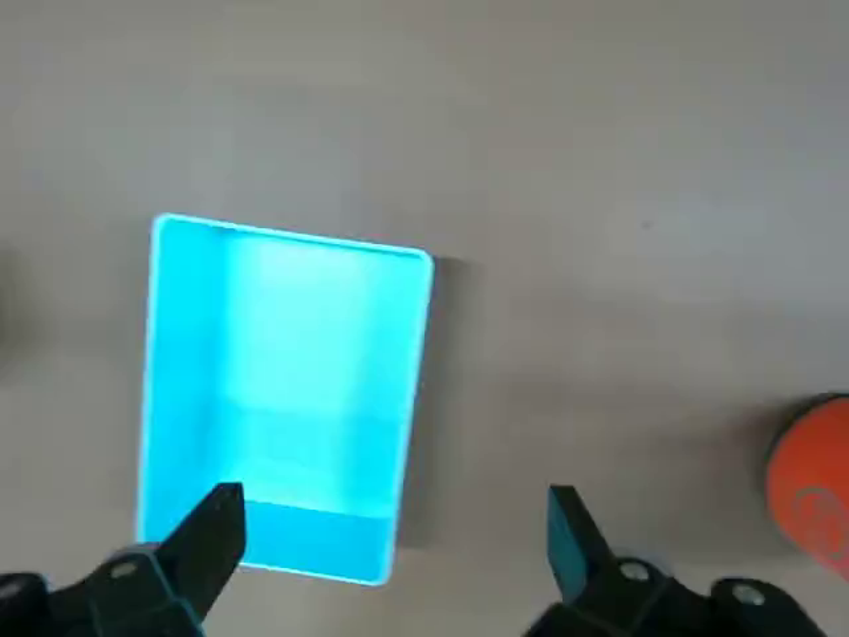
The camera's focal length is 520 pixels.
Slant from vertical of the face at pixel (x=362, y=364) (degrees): 89°
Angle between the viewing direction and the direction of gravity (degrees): 9°
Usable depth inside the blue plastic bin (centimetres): 9.9 cm
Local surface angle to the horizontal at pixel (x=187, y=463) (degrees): 84°
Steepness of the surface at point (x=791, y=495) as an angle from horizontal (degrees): 86°
